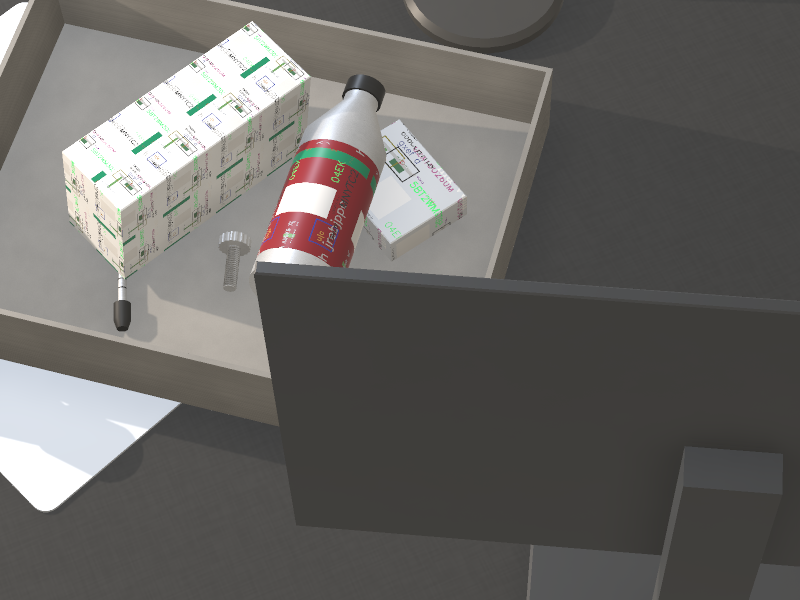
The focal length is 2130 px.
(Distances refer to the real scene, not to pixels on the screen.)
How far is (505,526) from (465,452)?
10.6cm

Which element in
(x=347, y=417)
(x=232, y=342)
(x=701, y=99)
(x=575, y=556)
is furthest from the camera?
(x=701, y=99)

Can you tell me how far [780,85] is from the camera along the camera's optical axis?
1660 millimetres

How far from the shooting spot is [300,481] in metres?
1.301

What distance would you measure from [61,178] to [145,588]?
0.343m

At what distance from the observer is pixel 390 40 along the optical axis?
159.7 centimetres

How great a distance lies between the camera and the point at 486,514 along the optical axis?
1.316 meters

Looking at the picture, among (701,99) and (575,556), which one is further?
(701,99)

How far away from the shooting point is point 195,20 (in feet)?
5.398

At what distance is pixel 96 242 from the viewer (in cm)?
156.6

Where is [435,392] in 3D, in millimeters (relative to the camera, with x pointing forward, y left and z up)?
(1178, -20, -51)

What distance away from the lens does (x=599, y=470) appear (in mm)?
1245

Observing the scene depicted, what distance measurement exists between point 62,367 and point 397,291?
0.519 metres

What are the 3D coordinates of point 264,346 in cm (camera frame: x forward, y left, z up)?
(155.2, 9.9, -3.4)

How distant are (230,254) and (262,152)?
0.262 ft

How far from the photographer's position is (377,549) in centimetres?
147.7

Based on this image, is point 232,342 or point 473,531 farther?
point 232,342
